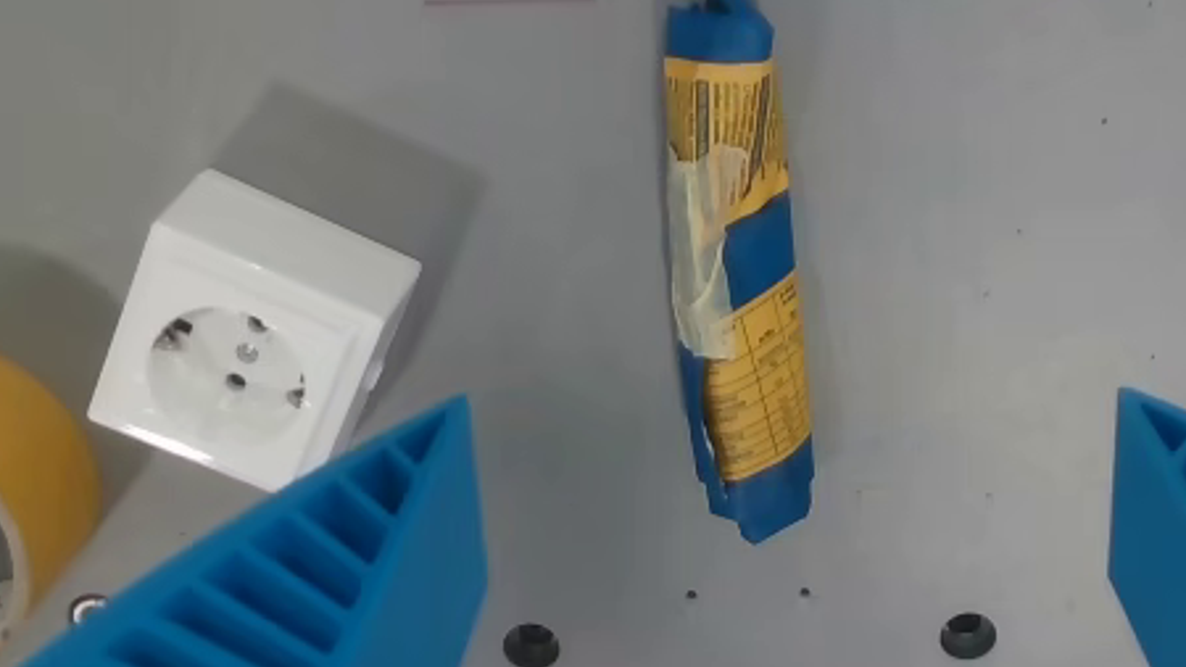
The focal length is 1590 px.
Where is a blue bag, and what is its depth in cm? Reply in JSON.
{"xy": [739, 264], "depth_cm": 42.9}
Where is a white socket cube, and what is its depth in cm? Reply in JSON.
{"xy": [256, 330], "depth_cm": 43.0}
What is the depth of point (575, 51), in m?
0.431
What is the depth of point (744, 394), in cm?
44.0
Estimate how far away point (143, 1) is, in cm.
42.4
